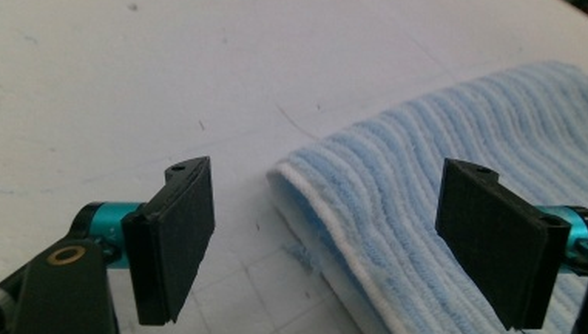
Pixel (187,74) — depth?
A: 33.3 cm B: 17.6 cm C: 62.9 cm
B

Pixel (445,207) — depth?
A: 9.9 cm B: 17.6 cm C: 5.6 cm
A

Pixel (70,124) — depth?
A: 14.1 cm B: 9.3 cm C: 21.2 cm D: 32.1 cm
A

